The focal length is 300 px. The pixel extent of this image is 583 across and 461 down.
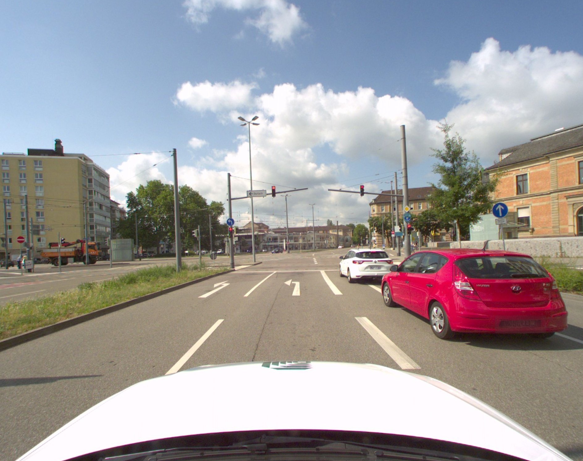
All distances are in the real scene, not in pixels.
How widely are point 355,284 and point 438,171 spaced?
7.38m

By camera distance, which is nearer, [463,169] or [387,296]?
[387,296]

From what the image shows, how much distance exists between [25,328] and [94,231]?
75867mm

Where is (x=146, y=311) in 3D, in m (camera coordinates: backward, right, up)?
(-7.14, -3.56, -1.97)

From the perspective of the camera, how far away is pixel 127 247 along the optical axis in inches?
2212

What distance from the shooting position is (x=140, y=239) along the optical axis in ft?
234

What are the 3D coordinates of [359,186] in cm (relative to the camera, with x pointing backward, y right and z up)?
(-2354, 526, 328)

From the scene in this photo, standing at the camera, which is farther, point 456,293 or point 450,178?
point 450,178

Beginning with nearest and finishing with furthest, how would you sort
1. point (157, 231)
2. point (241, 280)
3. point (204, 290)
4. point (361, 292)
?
1. point (361, 292)
2. point (204, 290)
3. point (241, 280)
4. point (157, 231)

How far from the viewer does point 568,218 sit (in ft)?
112

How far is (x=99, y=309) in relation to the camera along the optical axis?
6.87 meters

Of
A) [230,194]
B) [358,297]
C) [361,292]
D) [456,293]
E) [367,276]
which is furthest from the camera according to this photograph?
[230,194]

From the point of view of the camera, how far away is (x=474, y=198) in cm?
1510

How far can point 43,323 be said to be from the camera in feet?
18.4

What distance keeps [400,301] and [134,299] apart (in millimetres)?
7085

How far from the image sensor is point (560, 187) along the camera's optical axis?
114 ft

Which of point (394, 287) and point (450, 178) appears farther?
point (450, 178)

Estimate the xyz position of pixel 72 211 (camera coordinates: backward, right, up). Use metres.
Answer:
(-63.95, -47.70, 3.93)

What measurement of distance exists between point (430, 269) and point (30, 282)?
22.7m

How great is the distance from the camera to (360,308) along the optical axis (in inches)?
289

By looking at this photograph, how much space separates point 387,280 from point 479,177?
35.5ft

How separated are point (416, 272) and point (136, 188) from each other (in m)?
84.5

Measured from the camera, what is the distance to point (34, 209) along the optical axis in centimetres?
6201
